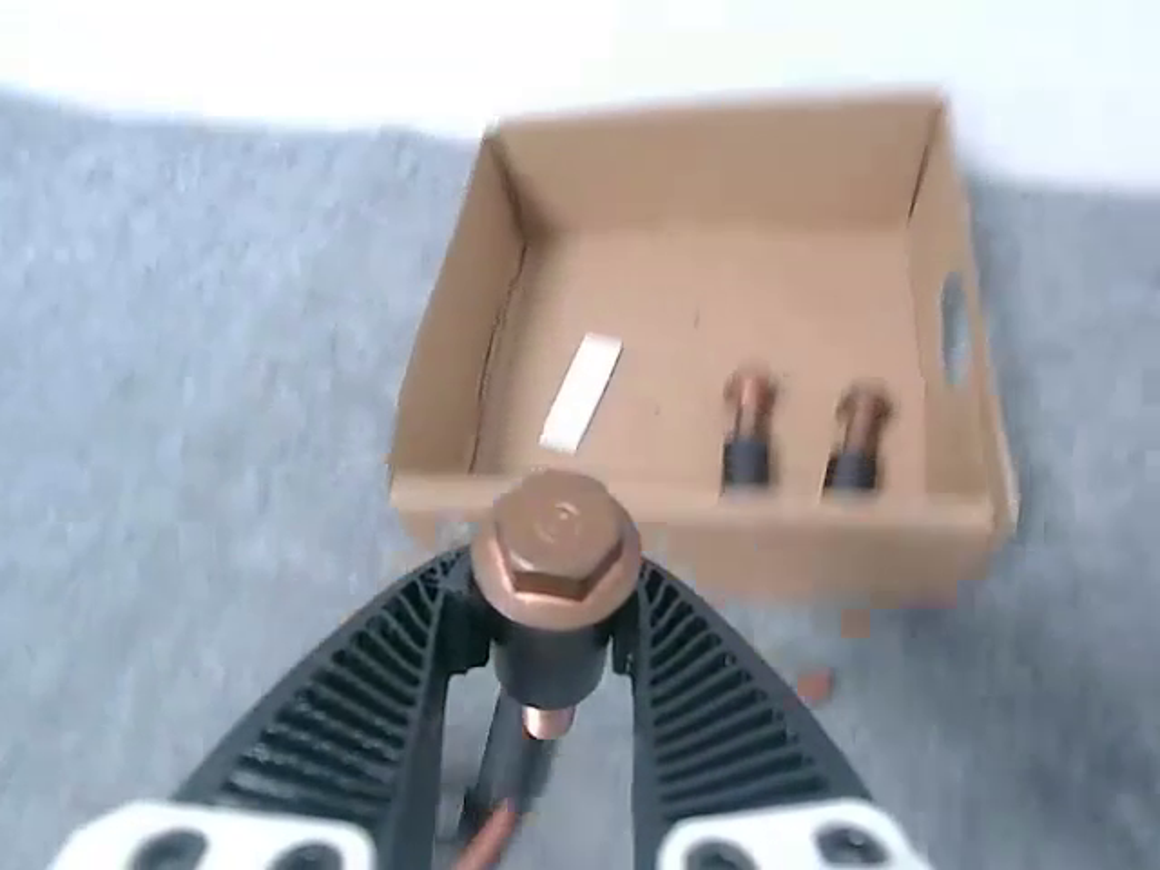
How wide is the cardboard box, so I know how far to open the claw?
[1] 4.9 inches [2] 7.8 inches

2

How wide must the gripper open to fit around the copper bolt at x=557, y=544?
[1] 0.9 inches [2] 1.9 inches [3] 4.0 inches

1

Please tell me the depth of the cardboard box as seen from the camera.
[1] 10.5 inches [2] 15.3 inches

2

What's the depth to the copper bolt at x=557, y=544?
[1] 2.1 inches [2] 4.3 inches

2

